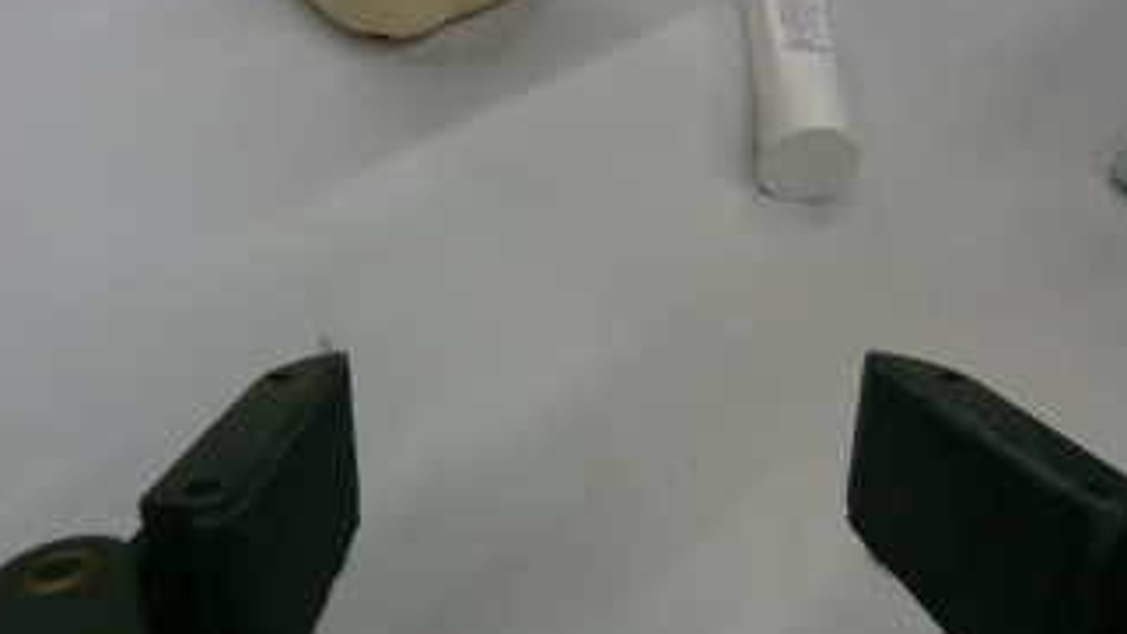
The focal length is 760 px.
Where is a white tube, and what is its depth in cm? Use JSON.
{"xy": [806, 145], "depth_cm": 20.3}
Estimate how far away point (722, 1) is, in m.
0.264
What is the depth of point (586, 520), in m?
0.163
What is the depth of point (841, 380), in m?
0.190
